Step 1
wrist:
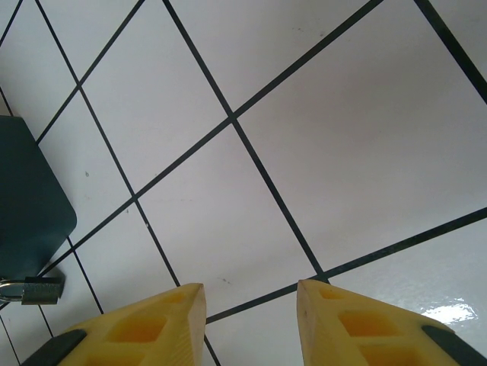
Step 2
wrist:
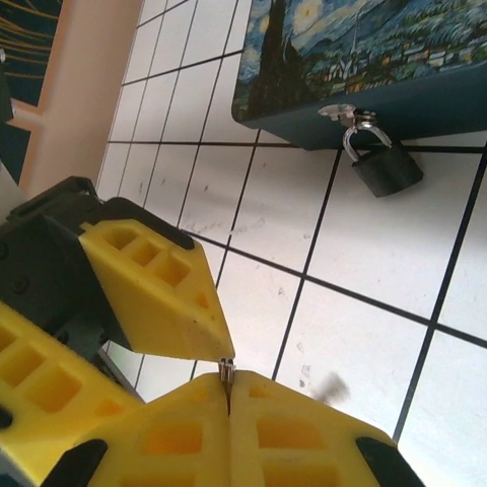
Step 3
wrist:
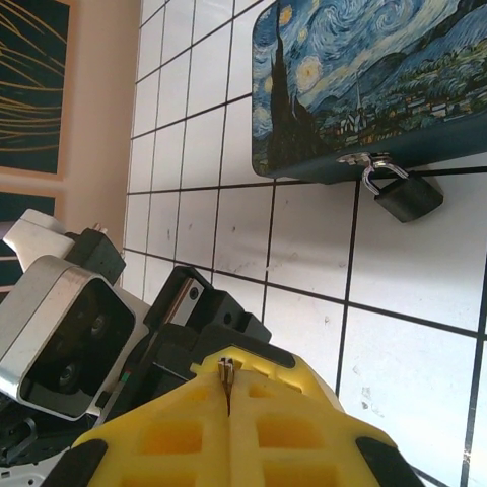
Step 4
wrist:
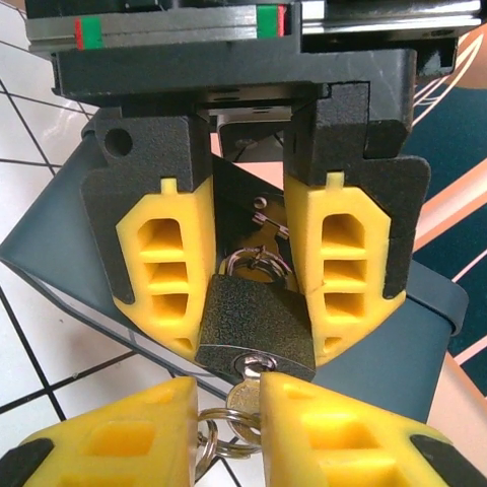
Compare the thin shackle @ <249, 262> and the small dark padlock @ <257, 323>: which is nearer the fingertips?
small dark padlock
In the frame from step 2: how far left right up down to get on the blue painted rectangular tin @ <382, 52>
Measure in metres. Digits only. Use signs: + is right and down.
0.076, -0.071
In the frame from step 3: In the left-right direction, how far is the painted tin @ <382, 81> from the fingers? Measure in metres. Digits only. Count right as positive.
0.086
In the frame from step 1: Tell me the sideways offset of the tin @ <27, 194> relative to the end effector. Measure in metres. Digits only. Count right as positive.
-0.173
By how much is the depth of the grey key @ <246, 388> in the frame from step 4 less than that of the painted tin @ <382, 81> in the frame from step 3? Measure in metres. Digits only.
0.116
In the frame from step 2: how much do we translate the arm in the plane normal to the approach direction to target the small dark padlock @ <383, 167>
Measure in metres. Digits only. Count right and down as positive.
0.096, -0.009
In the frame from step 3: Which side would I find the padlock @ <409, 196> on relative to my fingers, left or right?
right
